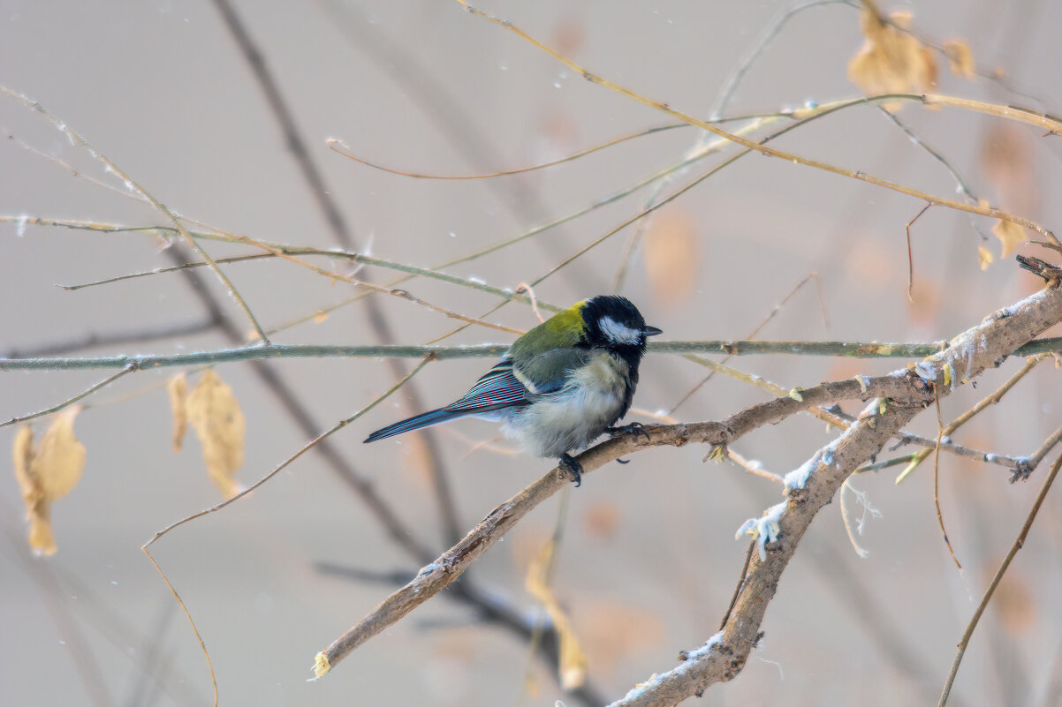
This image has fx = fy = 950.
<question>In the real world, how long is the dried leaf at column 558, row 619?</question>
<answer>5.9 centimetres</answer>
